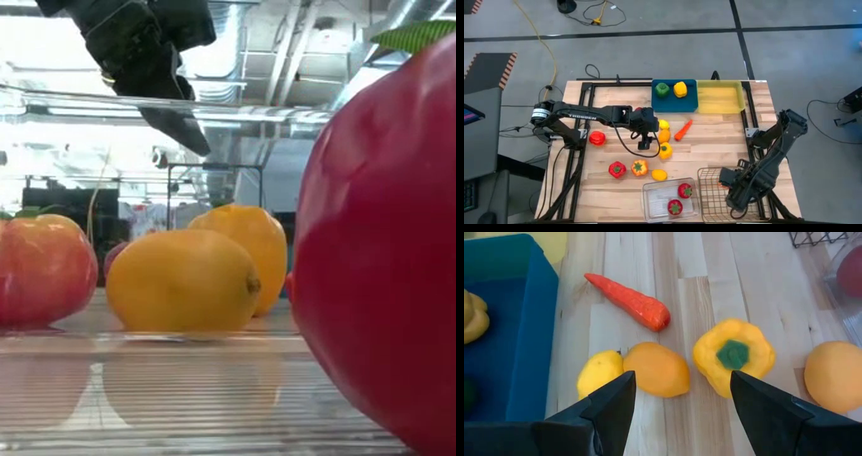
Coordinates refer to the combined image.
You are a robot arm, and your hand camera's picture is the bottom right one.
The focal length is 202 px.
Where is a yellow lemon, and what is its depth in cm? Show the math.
Pixel: (599, 373)
Edges: (577, 384), (621, 355)
Apparent size = sqrt((621 - 577)**2 + (384 - 355)**2) = 53 px
Physical size ~ 5.8 cm
Depth = focal length * physical size / apparent size = 202 * 5.8 / 53 = 22.1 cm
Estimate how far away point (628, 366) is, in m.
0.220
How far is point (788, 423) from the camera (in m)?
0.064
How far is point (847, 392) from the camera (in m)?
0.194
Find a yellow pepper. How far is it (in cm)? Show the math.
Pixel: (734, 354)
Edges: (705, 376), (762, 333)
Apparent size = sqrt((762 - 705)**2 + (376 - 333)**2) = 71 px
Physical size ~ 6.7 cm
Depth = focal length * physical size / apparent size = 202 * 6.7 / 71 = 19.1 cm
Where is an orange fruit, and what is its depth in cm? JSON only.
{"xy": [657, 369], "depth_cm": 20.9}
